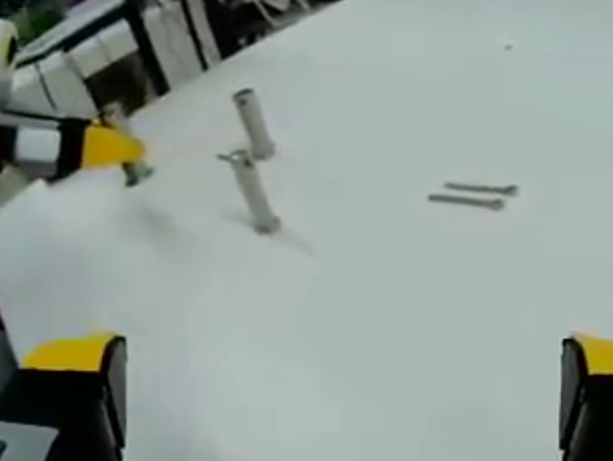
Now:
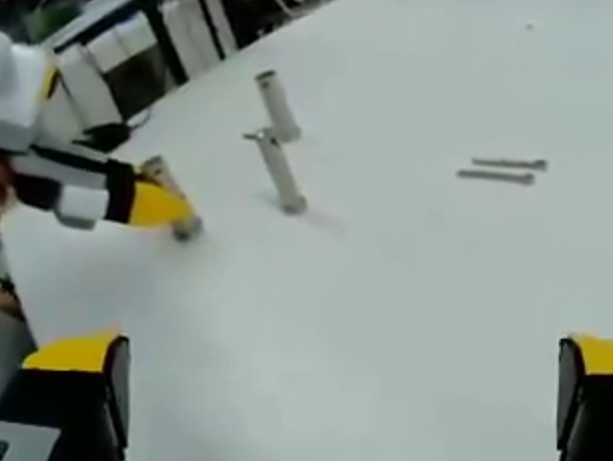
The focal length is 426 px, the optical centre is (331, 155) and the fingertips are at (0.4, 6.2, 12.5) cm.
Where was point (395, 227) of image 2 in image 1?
[367, 249]
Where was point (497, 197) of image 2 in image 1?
[470, 220]
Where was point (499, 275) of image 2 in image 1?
[469, 298]
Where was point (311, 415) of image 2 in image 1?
[283, 429]
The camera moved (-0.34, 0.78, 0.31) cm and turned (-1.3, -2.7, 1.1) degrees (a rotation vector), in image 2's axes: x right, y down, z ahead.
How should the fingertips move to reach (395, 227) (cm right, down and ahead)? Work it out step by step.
In image 1: (367, 249)
Lens distortion: too large to triangulate
Depth ≈ 25.8 cm
Right of the camera ≈ 4.0 cm
Down from the camera ≈ 4.5 cm
From the fingertips = (right, down, depth) − fingertips = (4.0, 4.5, 25.8) − (0.4, 6.2, 12.5) = (3.6, -1.7, 13.3) cm
Between the fingers? no
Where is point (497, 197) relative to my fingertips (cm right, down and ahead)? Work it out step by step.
In image 1: (470, 220)
Lens distortion: too large to triangulate
Depth ≈ 25.3 cm
Right of the camera ≈ 10.4 cm
Down from the camera ≈ 2.7 cm
From the fingertips = (right, down, depth) − fingertips = (10.4, 2.7, 25.3) − (0.4, 6.2, 12.5) = (10.0, -3.5, 12.8) cm
Between the fingers? no
